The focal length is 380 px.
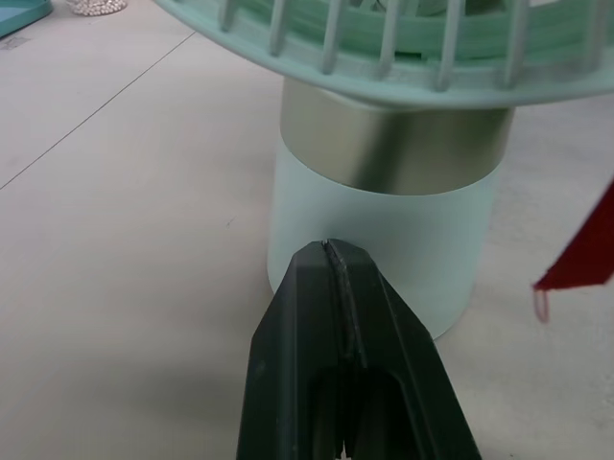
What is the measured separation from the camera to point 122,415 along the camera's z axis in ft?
0.36

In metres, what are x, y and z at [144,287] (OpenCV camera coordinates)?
(-0.062, 0.022, 0.143)

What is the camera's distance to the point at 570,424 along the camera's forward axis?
109mm

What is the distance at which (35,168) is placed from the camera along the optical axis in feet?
0.65

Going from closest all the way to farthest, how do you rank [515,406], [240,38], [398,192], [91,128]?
[240,38], [398,192], [515,406], [91,128]

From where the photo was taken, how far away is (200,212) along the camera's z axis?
6.78 inches

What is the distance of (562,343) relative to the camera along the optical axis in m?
0.13

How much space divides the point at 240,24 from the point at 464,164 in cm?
6.0

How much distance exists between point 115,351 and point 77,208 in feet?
0.27

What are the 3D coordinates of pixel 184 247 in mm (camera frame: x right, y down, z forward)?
(-52, 7, 158)

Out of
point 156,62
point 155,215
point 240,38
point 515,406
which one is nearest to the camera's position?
point 240,38

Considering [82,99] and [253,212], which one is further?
[82,99]

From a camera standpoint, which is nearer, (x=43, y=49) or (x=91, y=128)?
(x=91, y=128)

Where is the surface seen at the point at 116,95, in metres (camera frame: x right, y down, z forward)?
(-0.129, -0.091, 0.252)

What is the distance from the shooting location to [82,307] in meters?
0.14

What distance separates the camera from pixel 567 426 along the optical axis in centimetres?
10.9

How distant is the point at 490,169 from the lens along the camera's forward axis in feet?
0.33

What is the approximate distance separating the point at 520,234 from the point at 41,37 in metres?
0.40

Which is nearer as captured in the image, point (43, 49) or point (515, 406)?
point (515, 406)

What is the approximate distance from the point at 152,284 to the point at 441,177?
4.39 inches

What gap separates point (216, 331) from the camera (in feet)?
0.43

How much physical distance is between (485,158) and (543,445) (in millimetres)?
82

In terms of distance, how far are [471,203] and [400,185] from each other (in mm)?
24
